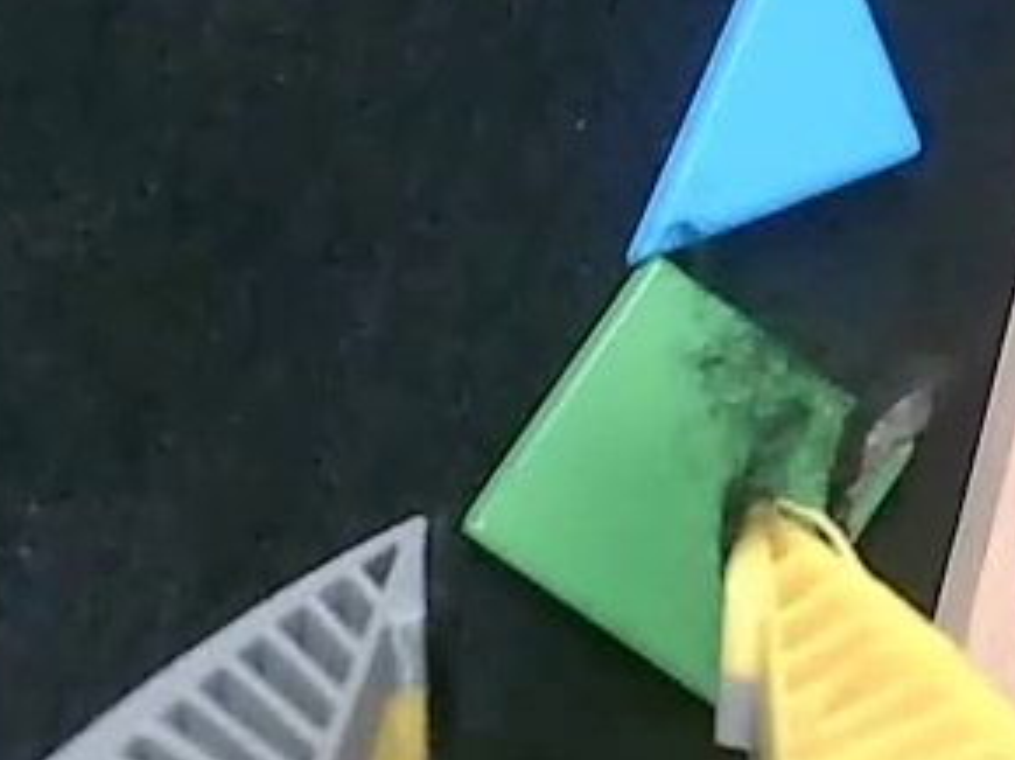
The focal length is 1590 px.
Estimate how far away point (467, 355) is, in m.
0.167
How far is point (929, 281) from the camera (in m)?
0.174
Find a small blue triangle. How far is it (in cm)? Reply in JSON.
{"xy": [799, 110], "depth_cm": 16.5}
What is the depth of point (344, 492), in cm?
16.5
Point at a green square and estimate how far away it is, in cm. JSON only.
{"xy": [684, 401], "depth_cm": 16.2}
